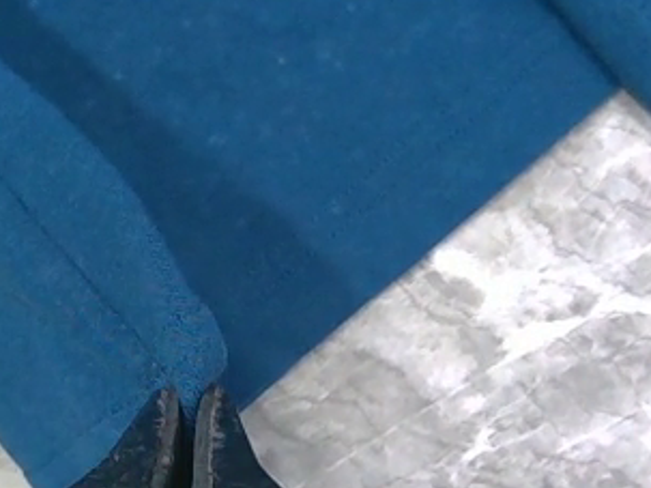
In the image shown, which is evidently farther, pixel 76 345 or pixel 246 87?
pixel 246 87

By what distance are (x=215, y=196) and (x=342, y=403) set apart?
6.3 cm

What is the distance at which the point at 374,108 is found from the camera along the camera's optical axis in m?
0.222

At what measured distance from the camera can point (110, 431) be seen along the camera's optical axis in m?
0.197

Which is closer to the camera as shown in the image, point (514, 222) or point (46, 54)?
point (46, 54)

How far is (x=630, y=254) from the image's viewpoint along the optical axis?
233mm

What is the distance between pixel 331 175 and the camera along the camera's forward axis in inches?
8.66

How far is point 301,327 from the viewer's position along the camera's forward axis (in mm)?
218

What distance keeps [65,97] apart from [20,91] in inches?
0.61

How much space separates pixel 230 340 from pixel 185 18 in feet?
0.270

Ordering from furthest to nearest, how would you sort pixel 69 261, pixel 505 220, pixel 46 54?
pixel 505 220 > pixel 46 54 > pixel 69 261

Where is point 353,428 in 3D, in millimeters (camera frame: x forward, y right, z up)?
(221, 7, -48)

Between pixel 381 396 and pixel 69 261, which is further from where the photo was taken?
pixel 381 396

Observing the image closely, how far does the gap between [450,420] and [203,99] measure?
105mm

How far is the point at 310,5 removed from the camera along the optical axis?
0.220m

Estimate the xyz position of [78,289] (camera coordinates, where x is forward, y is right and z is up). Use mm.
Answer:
(186, -56, -10)

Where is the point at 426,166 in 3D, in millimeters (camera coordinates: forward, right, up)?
(224, 25, 19)

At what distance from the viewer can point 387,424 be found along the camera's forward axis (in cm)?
22.2

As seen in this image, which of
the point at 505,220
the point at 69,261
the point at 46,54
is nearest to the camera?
the point at 69,261

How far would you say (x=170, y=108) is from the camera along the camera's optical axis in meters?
0.214

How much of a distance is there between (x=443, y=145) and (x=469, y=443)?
0.078 m

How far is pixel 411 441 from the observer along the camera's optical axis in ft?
0.732
